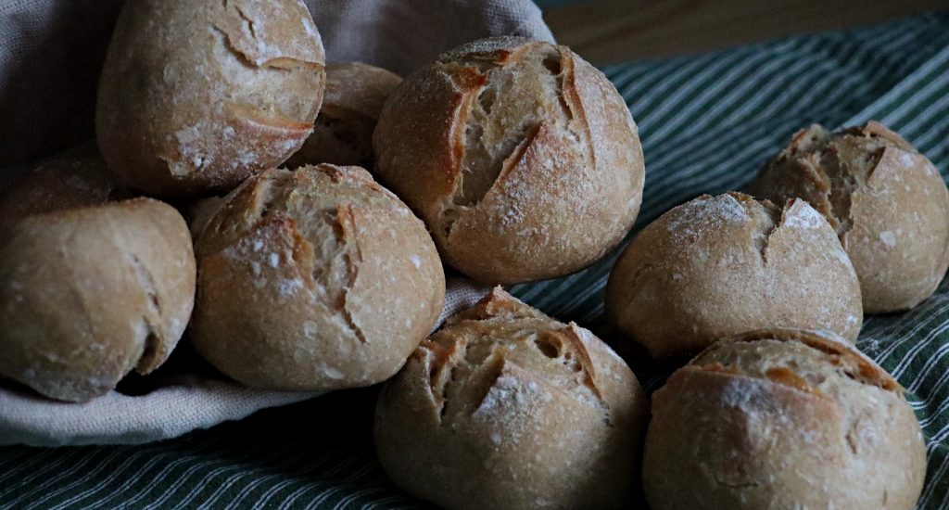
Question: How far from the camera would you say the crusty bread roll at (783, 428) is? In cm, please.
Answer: approx. 46.6 centimeters

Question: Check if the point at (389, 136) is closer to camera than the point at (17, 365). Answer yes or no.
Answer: no

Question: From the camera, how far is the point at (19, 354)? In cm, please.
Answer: approx. 45.4 centimeters

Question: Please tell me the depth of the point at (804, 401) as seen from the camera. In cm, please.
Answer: approx. 46.9 centimeters

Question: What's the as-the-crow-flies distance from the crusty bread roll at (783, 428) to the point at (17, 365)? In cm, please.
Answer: approx. 23.6 centimeters

